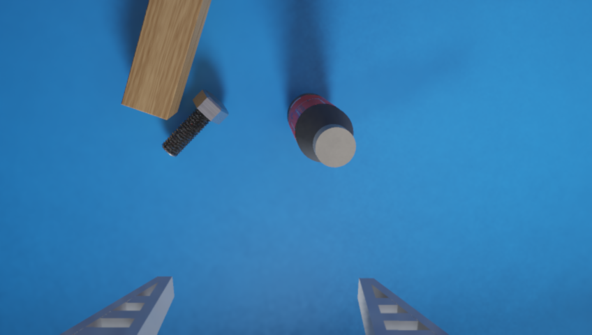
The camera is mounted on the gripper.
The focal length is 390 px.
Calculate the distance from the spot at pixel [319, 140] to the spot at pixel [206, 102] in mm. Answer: 152 mm
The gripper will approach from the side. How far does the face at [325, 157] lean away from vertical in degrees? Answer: 90 degrees
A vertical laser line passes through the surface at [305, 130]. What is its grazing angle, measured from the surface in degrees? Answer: 21 degrees
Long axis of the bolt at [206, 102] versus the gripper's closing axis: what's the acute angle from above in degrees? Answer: 45 degrees
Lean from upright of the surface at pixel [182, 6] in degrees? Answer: 90 degrees
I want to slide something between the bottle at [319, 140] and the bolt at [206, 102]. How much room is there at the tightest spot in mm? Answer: 62 mm
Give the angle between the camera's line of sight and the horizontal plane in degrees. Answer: 73 degrees
